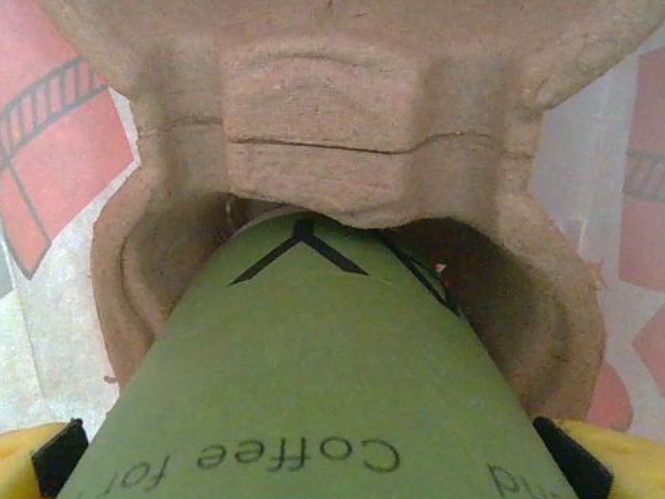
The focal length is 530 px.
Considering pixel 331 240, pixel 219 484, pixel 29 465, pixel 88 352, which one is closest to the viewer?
pixel 219 484

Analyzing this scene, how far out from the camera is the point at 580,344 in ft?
0.34

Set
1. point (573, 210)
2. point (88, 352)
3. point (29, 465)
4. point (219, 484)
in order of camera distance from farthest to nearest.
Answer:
point (88, 352)
point (573, 210)
point (29, 465)
point (219, 484)

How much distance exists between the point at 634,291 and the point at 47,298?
175 millimetres

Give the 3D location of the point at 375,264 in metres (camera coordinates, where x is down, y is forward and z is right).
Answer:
(0.003, 0.097, 0.008)

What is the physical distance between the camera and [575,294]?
0.323 feet

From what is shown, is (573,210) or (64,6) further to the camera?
(573,210)

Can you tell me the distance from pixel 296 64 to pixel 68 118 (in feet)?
0.28

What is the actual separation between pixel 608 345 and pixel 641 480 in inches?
3.77

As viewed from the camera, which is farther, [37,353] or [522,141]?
[37,353]

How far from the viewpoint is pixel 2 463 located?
7.1 cm

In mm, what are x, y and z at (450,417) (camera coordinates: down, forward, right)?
(20, 65, 14)

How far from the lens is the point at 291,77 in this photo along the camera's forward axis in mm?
83

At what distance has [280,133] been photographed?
3.44 inches

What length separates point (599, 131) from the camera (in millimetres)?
127

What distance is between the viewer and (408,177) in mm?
90

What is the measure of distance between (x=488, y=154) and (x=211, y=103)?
0.155ft

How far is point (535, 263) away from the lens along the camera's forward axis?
0.317ft

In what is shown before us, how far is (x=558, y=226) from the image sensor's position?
0.14 meters

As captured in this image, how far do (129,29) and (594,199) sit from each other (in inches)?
4.45

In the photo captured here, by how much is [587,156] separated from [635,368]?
69 mm

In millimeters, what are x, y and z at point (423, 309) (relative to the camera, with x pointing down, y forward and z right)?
(10, 90, 15)

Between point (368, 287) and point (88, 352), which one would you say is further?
point (88, 352)
